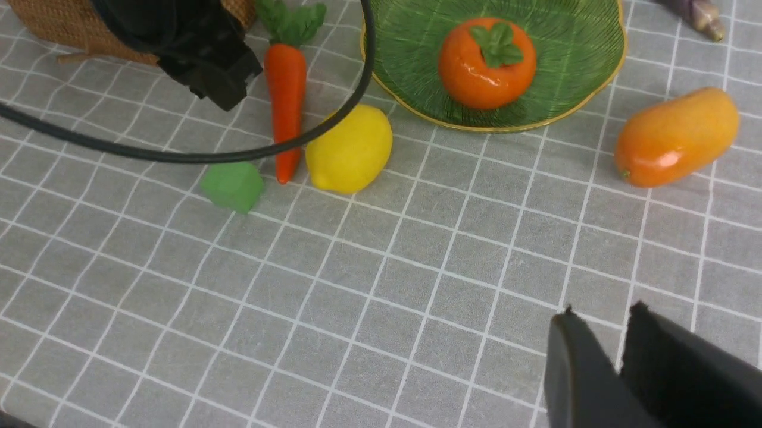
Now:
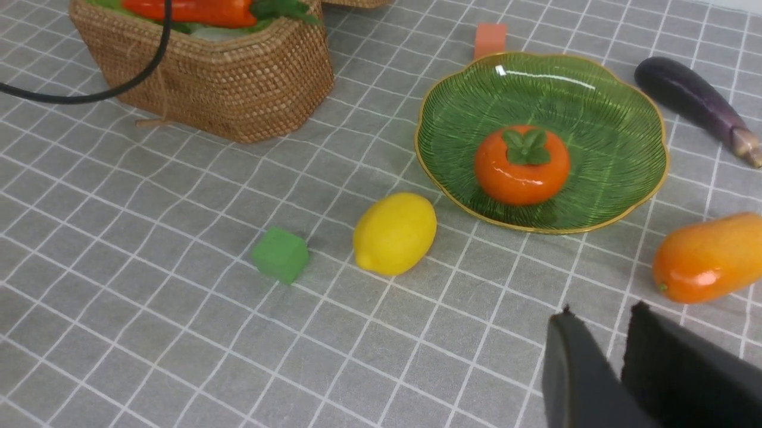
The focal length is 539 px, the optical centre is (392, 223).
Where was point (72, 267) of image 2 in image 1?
[16, 220]
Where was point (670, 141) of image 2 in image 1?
[628, 21]
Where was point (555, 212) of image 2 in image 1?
[514, 109]
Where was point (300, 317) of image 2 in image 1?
[262, 245]
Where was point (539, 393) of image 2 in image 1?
[508, 292]
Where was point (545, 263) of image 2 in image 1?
[507, 162]
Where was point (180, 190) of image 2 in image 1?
[118, 127]
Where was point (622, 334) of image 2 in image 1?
[588, 225]
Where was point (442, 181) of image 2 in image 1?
[395, 89]
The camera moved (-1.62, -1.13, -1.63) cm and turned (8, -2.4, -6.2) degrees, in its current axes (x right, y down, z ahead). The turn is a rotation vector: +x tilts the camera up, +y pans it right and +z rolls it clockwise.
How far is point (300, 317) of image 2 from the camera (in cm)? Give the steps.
Same point in image 1: (262, 245)
Lens distortion: small
With the camera's turn undone = (262, 245) rotated by (-8, 2.4, 6.2) degrees = (278, 307)
Parallax in x = 278 − 300 = -22 px
Pixels from centre = 278 − 392 = -114 px
Depth = (focal length × move right − pixels from centre × move ahead) / parallax = (539 × (-1.62) − (-114) × (-1.63)) / (-22) = (-873.18 − 185.82) / (-22) = -1059 / (-22) = 48.1 cm
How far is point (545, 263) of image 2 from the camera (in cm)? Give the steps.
Same point in image 1: (507, 162)
Lens distortion: small
With the camera's turn undone = (507, 162) rotated by (-8, 2.4, 6.2) degrees = (532, 251)
Parallax in x = 532 − 545 = -13 px
Pixels from centre = 532 − 392 = 140 px
Depth = (focal length × move right − pixels from centre × move ahead) / parallax = (539 × (-1.62) − 140 × (-1.63)) / (-13) = (-873.18 − (-228.2)) / (-13) = -644.98 / (-13) = 49.6 cm
